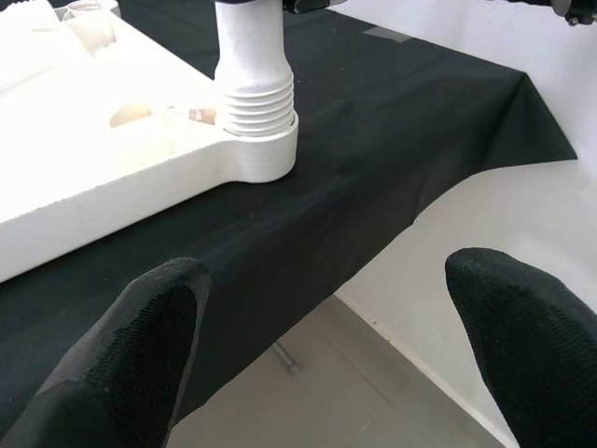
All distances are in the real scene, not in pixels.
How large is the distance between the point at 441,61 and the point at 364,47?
4.17 inches

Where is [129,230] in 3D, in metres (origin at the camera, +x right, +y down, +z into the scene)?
(-0.120, 0.000, 0.263)

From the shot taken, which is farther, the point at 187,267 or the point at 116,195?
the point at 116,195

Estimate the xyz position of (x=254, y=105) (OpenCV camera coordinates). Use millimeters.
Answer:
(-32, -84, 253)

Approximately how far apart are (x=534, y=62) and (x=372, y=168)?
268 millimetres

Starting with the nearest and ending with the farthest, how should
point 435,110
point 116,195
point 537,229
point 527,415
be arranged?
point 527,415 < point 116,195 < point 435,110 < point 537,229

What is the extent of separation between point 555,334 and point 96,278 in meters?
0.242

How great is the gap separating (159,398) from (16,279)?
224mm

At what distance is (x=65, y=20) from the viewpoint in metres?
0.380

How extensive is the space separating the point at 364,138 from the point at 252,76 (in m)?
0.130

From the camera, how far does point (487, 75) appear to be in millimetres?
432

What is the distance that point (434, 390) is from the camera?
2.798 feet

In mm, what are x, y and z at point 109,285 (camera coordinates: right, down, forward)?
(-118, 34, 232)

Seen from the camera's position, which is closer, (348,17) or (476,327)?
(476,327)

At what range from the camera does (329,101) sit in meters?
0.387

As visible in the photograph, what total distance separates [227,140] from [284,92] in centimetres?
5.3

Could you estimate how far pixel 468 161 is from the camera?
0.431 m

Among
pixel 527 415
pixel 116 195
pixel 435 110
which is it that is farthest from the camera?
pixel 435 110

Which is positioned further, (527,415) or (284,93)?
(284,93)

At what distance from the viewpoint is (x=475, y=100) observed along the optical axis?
15.71 inches

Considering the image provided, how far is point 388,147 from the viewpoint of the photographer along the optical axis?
1.097 ft

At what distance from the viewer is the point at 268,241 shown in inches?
10.49

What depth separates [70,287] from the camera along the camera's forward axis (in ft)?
0.756
